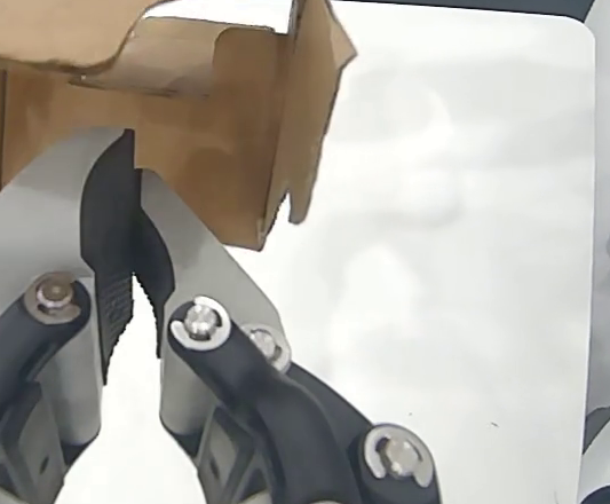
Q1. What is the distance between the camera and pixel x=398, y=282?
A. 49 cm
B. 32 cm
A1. A. 49 cm

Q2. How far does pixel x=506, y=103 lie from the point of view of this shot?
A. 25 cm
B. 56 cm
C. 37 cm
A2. B. 56 cm

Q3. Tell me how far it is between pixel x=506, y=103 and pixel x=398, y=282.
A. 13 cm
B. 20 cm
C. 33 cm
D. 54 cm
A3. B. 20 cm

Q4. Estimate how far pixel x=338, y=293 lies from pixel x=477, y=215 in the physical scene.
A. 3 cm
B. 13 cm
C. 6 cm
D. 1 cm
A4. B. 13 cm

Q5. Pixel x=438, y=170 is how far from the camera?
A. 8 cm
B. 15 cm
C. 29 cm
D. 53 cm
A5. D. 53 cm

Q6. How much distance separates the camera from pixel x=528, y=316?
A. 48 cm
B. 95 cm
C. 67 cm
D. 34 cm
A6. A. 48 cm

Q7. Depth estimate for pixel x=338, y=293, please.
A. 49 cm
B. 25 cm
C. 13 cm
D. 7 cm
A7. A. 49 cm

